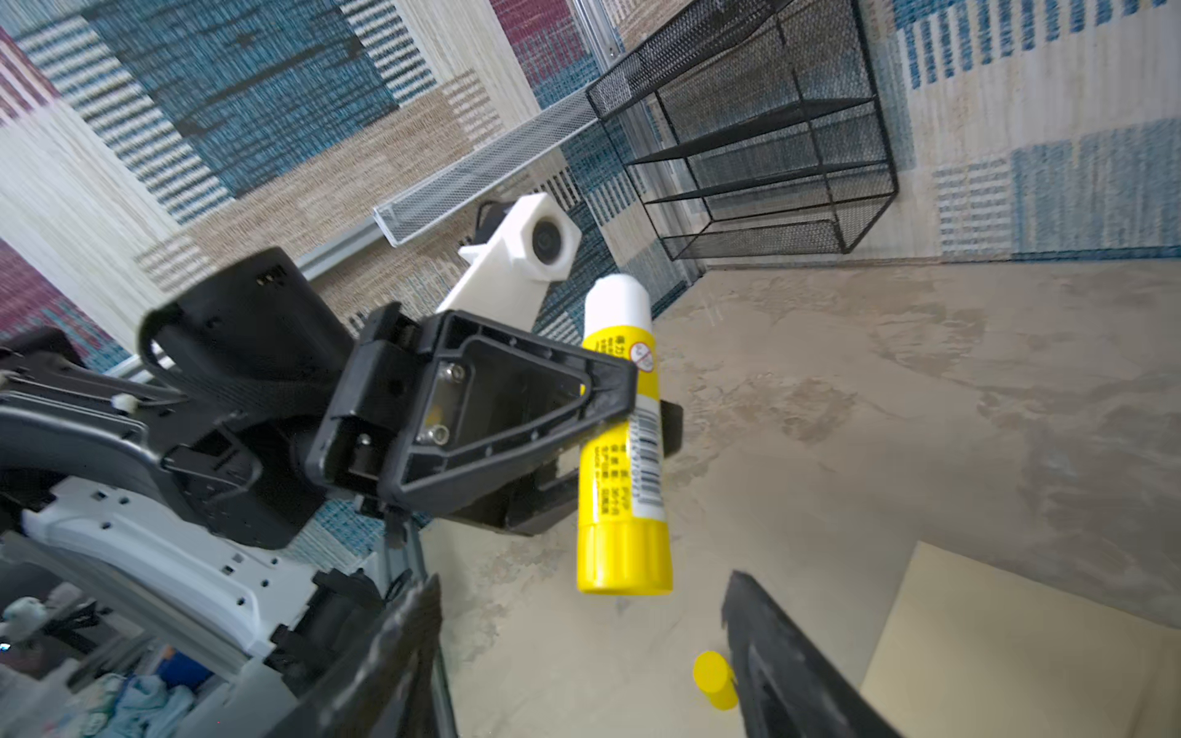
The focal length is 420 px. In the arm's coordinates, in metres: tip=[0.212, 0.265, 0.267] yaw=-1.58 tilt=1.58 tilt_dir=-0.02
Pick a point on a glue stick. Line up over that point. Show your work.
Glue stick: pixel (625, 555)
Spot straight below the gripper: below the picture
Gap right in the picture ≈ 0.011 m
Gap up in the picture ≈ 0.009 m
Picture right, in the arm's axes = (cos(yaw), sin(yaw)) = (cos(-1.58), sin(-1.58)) = (-0.009, -1.000)
Picture up, in the arm's axes = (-sin(yaw), cos(yaw)) = (1.000, -0.009)
Move = gap right * picture right + gap up * picture up = 0.011 * (-0.009, -1.000) + 0.009 * (1.000, -0.009) = (0.009, -0.011) m
New position = tip + move = (0.212, 0.265) + (0.009, -0.011) = (0.221, 0.254) m
Distance to move = sqrt(0.009^2 + (-0.011)^2) = 0.014 m
Lined up to begin with (within 0.02 m)? 0.014 < 0.02, so yes
